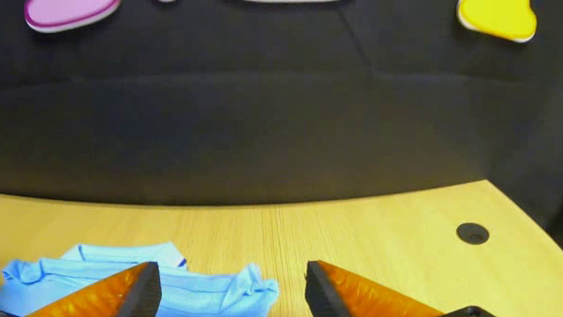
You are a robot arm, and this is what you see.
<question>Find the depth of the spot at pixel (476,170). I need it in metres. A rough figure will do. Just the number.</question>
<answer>0.46</answer>
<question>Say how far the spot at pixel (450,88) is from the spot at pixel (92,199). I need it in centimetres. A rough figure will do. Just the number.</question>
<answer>56</answer>
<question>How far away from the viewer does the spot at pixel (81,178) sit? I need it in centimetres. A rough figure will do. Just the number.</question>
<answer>38</answer>
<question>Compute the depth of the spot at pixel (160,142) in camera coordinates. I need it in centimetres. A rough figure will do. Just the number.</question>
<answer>35</answer>
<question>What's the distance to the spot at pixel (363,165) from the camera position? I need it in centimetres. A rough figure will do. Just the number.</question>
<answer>41</answer>
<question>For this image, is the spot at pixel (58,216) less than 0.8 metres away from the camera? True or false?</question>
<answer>true</answer>
